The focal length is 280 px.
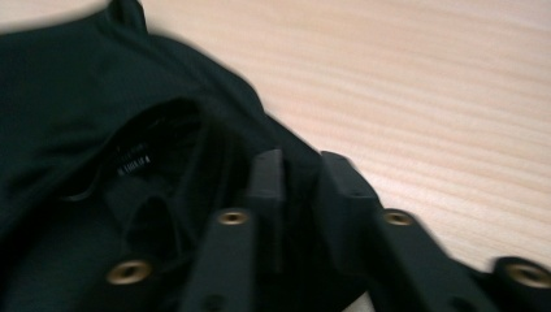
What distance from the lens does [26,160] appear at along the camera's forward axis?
0.15m

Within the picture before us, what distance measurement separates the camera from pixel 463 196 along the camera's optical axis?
142 mm

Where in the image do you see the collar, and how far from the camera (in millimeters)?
[150,150], 151 millimeters

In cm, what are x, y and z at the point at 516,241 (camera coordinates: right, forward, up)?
(11.4, 13.1, -4.0)

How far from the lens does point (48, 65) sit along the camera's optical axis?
7.60 inches

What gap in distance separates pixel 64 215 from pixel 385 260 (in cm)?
13.7

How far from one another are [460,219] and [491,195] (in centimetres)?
2.4

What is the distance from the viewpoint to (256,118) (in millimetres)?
161

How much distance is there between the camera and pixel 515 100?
17.7 cm

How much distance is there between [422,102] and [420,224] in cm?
13.3

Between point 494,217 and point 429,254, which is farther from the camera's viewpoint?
point 494,217

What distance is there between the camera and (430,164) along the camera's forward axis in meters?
0.15

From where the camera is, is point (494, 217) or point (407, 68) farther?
point (407, 68)

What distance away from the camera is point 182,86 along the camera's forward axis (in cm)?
17.6

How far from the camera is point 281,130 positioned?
0.16m

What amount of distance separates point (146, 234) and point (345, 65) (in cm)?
16.1

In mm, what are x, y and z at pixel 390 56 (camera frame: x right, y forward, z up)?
(83, 200, 72)
